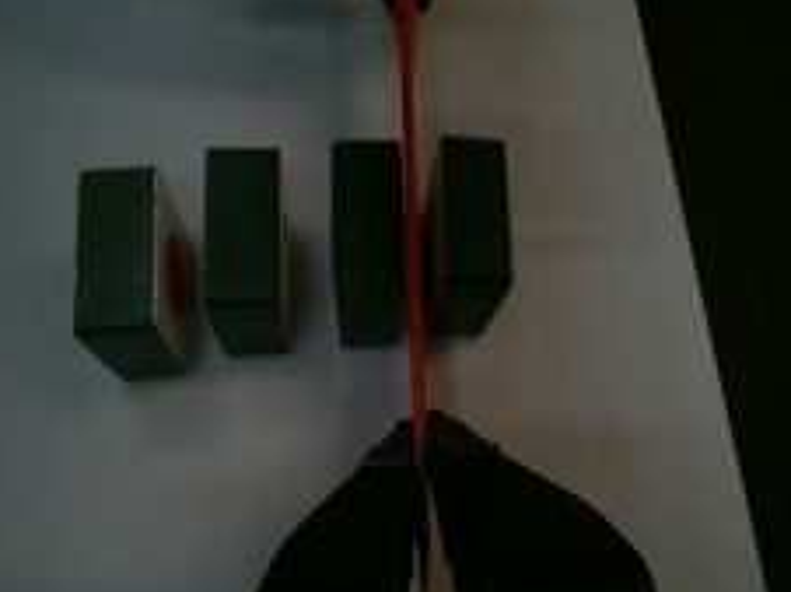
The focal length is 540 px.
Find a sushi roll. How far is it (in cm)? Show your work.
Pixel: (250, 250)
Endpoints: (204, 252), (285, 252)
Size in pixels = 285 − 204 = 81 px
Real size ≈ 2.0 cm
Depth = focal length × real size ÷ size in pixels = 540 × 2.0 ÷ 81 = 13.3 cm
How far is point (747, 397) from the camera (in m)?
0.18
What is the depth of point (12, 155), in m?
0.17
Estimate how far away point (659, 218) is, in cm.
19.5
